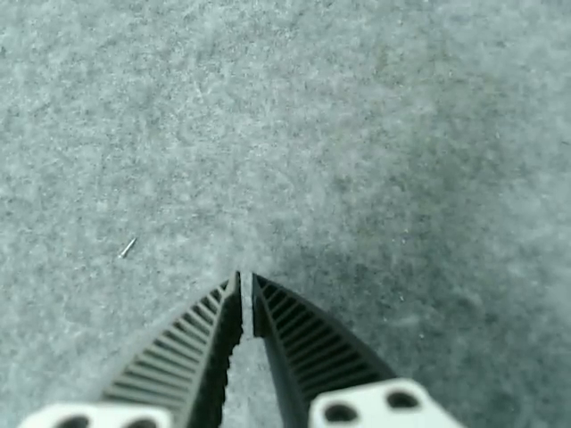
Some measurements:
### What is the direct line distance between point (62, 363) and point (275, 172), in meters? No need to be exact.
0.11 meters

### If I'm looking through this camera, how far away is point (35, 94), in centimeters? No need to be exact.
20 centimeters

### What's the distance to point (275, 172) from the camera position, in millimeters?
165 millimeters

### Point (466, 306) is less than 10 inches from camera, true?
yes

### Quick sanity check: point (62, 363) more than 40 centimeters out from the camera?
no

